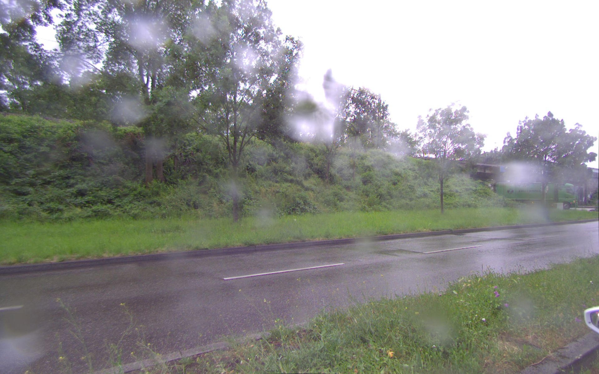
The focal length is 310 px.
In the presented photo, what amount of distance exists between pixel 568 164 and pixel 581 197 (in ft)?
188

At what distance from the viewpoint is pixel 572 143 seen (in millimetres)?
26094

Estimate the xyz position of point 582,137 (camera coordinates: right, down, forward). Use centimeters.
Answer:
(2407, -422, 2629)

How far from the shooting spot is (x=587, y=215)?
24224mm

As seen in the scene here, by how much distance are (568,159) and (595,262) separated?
103 ft

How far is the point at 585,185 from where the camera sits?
67862mm

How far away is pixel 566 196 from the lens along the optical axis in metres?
44.0

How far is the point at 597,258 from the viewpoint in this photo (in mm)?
5844

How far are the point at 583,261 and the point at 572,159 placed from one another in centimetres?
2708

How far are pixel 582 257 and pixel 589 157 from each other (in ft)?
86.6

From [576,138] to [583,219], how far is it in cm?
789

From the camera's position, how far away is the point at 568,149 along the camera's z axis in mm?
29724

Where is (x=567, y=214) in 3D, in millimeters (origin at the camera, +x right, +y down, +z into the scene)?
(19647, 1824, 22696)

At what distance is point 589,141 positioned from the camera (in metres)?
26.3

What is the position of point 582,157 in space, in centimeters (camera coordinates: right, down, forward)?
(2341, -256, 2564)

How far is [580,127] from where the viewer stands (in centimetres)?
2600

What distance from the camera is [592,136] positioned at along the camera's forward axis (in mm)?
26102

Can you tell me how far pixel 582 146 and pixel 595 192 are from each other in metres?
58.3
